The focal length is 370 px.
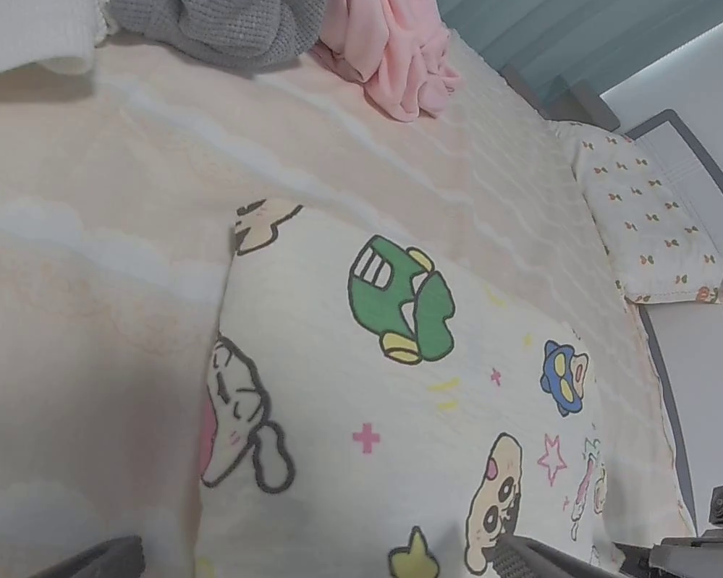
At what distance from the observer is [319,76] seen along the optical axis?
246 millimetres

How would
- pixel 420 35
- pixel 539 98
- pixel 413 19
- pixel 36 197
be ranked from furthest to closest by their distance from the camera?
pixel 539 98, pixel 420 35, pixel 413 19, pixel 36 197

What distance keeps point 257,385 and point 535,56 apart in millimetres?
1800

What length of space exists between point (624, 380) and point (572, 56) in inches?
59.04

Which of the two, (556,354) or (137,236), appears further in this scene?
(556,354)

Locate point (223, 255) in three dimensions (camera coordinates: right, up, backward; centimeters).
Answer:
(-4.8, 1.3, -12.6)

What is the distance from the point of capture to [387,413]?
0.317 ft

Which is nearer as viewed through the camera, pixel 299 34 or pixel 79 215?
pixel 79 215

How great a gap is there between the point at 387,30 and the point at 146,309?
24.2 centimetres

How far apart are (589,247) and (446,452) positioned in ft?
2.430

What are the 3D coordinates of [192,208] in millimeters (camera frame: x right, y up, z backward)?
(-60, 30, -127)

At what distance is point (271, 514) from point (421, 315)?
3.13 inches

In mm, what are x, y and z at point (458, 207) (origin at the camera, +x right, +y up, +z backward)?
(74, 63, -288)

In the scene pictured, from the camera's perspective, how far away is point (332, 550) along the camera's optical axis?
0.226ft

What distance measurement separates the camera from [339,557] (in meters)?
0.069

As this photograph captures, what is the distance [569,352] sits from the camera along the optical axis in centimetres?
19.9

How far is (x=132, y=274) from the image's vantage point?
100 mm

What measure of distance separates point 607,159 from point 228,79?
1.213 m

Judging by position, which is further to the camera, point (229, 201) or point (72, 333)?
point (229, 201)

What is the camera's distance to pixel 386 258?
0.412 ft

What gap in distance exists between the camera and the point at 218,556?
0.214ft

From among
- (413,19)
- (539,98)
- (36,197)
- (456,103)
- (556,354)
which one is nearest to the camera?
(36,197)

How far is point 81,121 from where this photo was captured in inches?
4.36
